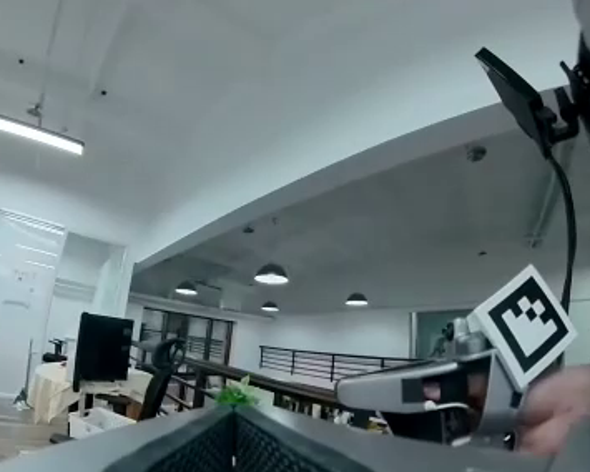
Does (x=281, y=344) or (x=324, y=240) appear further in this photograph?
(x=281, y=344)

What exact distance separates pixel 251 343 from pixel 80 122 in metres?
6.453

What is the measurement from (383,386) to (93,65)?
11.296 ft

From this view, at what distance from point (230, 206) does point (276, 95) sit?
1.047 meters

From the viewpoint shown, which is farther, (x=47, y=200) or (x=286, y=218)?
(x=286, y=218)

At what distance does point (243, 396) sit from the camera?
79.8cm

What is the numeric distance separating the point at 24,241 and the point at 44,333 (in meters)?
1.233

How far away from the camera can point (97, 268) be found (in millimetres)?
2951

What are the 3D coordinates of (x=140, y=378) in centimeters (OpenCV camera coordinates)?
(-119.6, 112.2, 152.7)

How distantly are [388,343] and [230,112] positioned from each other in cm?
585.5

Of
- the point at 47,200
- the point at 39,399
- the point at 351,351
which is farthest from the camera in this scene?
the point at 351,351

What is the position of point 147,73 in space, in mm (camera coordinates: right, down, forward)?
(-1468, -1850, 2260)

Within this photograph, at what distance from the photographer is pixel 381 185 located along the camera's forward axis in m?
3.656

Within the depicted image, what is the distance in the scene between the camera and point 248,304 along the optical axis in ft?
21.309

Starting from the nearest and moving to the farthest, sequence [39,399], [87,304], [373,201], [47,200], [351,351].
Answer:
[39,399], [47,200], [87,304], [373,201], [351,351]

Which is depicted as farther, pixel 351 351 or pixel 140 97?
pixel 351 351

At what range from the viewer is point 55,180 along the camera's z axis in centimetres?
249.9

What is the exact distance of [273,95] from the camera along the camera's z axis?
2.128m

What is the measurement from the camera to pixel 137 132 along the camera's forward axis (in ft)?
9.321

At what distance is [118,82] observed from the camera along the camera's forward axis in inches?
88.10

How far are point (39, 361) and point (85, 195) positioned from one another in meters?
2.389

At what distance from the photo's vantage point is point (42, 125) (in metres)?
2.243

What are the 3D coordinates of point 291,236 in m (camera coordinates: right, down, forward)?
(-0.060, 0.013, 4.989)
